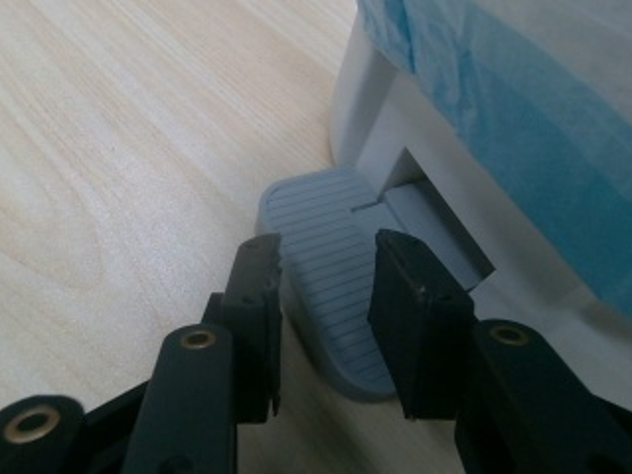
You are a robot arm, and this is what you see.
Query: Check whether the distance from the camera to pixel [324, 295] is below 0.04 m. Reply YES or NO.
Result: NO
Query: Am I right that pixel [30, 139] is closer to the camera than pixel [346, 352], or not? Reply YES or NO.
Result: NO
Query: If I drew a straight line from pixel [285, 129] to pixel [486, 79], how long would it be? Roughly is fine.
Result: approx. 0.10 m
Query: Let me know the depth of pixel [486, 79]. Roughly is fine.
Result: approx. 0.07 m
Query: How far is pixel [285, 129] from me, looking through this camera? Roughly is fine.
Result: approx. 0.16 m
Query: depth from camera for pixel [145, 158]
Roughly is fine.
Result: approx. 0.14 m
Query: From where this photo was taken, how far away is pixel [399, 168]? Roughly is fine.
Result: approx. 0.13 m
